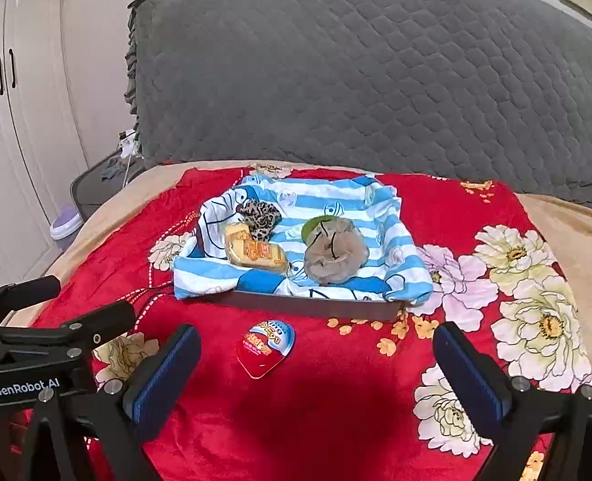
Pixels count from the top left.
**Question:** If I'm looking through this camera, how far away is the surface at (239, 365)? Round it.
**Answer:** roughly 0.29 m

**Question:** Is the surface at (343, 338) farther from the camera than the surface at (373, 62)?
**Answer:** nope

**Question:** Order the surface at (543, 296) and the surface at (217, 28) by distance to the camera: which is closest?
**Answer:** the surface at (543, 296)

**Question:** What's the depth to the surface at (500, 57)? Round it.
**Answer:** roughly 0.44 m

